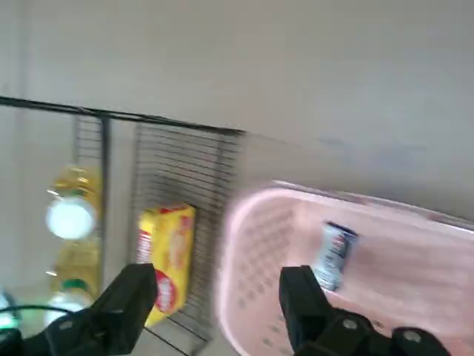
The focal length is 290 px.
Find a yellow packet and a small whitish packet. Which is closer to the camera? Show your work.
Yellow packet: at (167, 254), depth ≈ 48.6 cm
Small whitish packet: at (335, 254), depth ≈ 39.3 cm
Comparison: 39.3 < 48.6
Closer: small whitish packet
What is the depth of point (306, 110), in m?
0.417
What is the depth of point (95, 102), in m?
0.631
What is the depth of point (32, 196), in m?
0.790
